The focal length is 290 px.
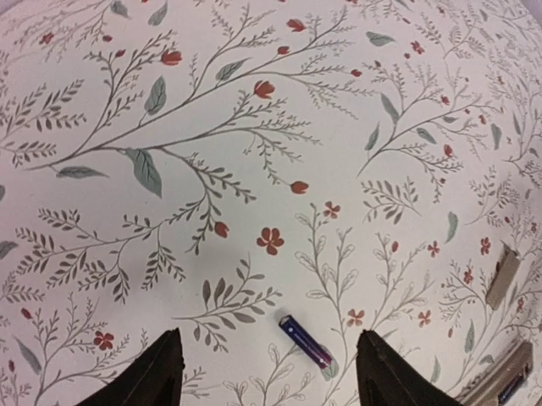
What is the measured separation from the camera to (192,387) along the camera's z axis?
0.154m

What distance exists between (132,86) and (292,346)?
0.208 m

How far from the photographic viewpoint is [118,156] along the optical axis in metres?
0.171

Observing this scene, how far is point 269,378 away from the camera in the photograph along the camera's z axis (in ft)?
0.535

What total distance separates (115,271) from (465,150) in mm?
297

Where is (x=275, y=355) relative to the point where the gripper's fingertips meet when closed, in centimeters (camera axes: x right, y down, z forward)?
(0.4, 4.8, 7.3)

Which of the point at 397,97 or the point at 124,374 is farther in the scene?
the point at 397,97

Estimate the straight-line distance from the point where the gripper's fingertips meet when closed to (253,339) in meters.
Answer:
0.082

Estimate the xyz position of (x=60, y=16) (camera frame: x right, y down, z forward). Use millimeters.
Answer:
(-190, -167, 179)

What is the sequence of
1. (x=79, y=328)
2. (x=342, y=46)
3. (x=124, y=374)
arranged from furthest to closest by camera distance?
(x=342, y=46) > (x=79, y=328) > (x=124, y=374)

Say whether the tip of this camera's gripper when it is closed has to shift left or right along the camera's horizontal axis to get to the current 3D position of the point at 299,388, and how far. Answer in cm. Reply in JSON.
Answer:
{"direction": "right", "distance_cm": 2.0}

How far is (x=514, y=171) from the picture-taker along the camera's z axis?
234mm

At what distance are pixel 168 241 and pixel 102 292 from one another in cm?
5.6

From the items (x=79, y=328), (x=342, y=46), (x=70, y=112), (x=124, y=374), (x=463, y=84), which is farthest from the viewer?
(x=463, y=84)

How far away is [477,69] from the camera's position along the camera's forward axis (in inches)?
9.87

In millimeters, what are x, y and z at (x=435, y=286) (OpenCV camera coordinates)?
(131, 68, 194)

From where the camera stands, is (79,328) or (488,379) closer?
(79,328)

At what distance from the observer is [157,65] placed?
18.6 cm

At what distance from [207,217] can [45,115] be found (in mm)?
149

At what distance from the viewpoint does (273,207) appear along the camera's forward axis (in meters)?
0.183

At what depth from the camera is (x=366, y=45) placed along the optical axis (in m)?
0.222

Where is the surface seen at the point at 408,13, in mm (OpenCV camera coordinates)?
(152, -203, 245)

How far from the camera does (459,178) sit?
0.215 metres

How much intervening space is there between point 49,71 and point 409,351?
1.174ft

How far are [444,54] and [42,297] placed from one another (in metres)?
0.414

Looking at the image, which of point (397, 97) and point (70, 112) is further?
point (397, 97)

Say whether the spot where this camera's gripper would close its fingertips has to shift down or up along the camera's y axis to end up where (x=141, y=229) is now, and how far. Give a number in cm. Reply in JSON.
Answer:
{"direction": "up", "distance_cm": 3.3}
